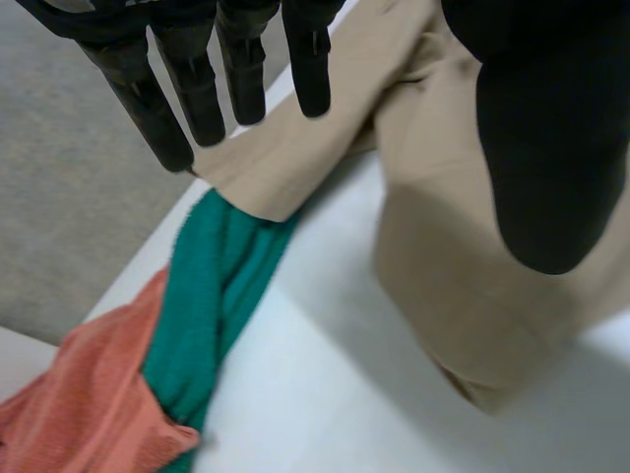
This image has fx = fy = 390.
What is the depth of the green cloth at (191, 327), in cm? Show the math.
True size: about 16.3 cm
Opposite edges: (158, 401), (244, 213)
Size in pixels = sqrt((244 - 158)^2 + (401 - 213)^2) = 207 px
Distance from the camera = focal length * true size / size in pixels = 390 * 16.3 / 207 = 30.7 cm
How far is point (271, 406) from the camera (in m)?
0.269
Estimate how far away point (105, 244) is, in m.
0.642
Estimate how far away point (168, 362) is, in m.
0.293
